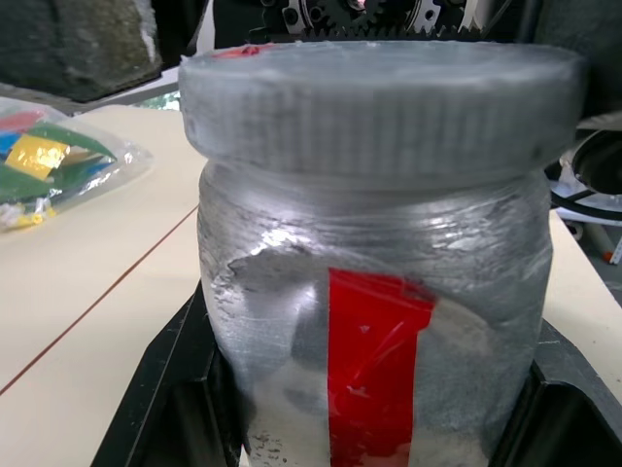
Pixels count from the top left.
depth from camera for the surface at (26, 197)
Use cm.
32.2 centimetres
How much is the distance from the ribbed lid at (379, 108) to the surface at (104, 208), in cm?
41.3 centimetres
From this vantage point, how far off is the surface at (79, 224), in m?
0.366 metres
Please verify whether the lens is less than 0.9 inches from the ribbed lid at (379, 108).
no
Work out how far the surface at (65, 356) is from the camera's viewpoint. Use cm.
22.8 centimetres
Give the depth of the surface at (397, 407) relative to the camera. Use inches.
2.2 inches
